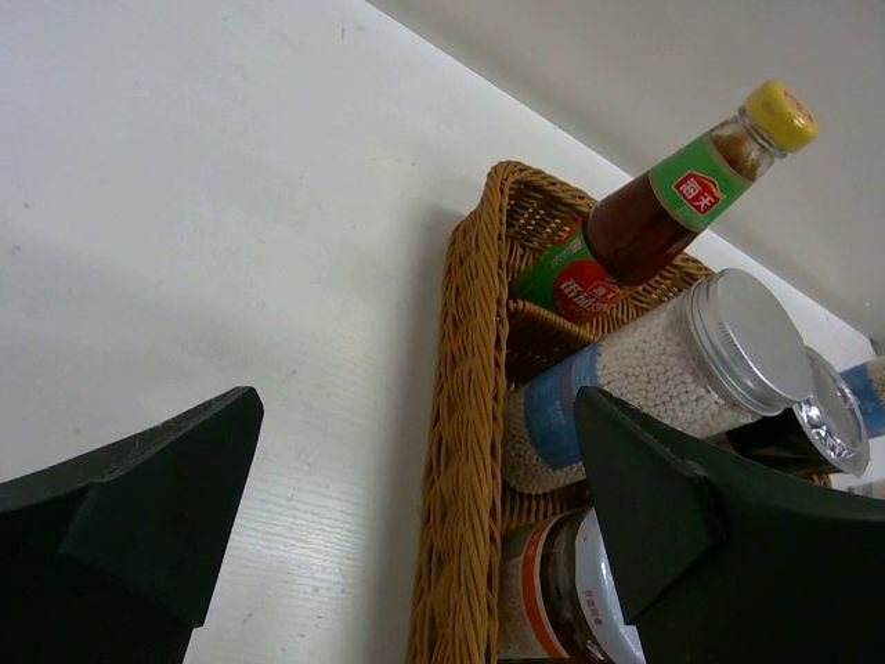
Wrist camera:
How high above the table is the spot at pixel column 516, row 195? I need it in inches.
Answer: 1.8 in
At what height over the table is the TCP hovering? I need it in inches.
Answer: 4.8 in
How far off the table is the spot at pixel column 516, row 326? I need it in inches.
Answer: 1.8 in
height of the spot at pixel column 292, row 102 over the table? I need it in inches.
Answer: 0.0 in
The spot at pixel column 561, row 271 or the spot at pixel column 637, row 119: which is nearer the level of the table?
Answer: The spot at pixel column 637, row 119
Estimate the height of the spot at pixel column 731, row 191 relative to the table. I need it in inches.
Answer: 6.2 in
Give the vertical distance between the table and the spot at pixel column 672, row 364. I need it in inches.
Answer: 5.2 in
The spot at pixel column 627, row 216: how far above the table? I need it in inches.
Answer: 4.5 in
